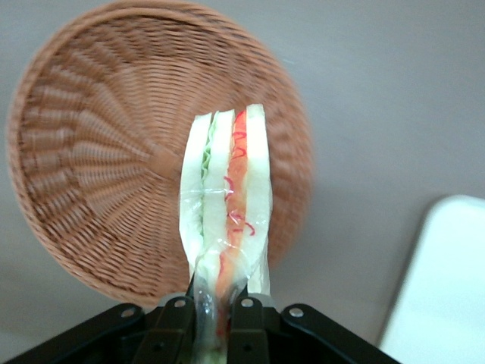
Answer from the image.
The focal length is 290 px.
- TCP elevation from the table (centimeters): 17.5
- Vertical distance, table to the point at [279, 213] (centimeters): 4.3
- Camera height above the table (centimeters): 32.5
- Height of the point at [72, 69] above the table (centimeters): 3.8
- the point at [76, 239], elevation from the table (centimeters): 3.8
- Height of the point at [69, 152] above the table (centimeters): 1.7
